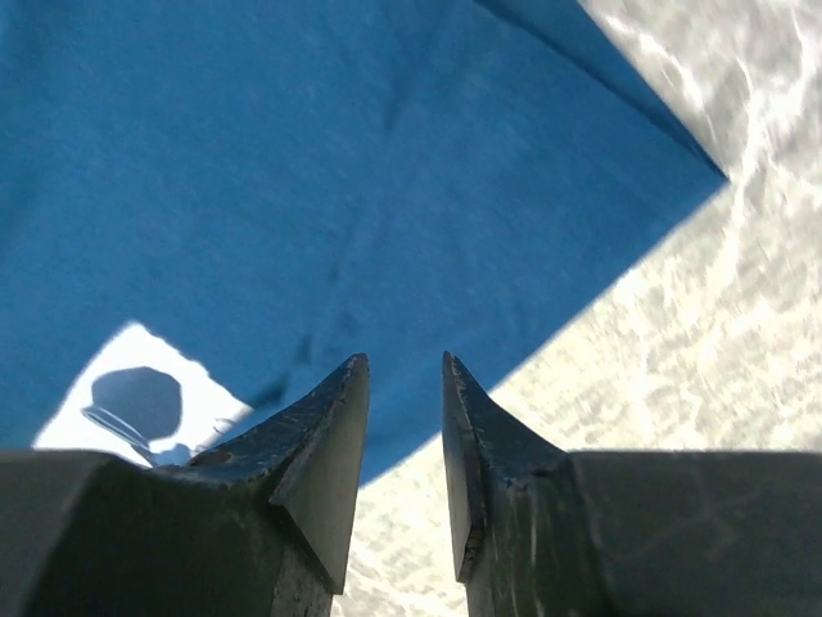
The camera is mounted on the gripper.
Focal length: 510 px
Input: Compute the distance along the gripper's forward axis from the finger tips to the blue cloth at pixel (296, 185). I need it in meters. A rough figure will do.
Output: about 0.11 m
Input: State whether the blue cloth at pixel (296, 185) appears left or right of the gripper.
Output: left
